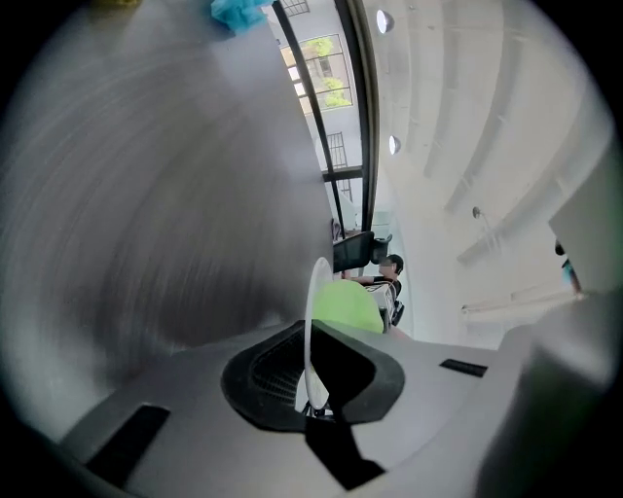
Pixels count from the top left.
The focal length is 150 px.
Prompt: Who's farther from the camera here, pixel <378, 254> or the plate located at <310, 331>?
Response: pixel <378, 254>

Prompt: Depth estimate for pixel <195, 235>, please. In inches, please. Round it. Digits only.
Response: 3

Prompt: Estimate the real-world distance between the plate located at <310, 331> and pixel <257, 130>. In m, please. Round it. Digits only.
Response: 0.24

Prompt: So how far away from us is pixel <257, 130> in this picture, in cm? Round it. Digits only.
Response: 16

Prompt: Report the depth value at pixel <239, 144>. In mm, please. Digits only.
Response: 130

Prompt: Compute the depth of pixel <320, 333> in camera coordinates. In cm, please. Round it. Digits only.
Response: 9

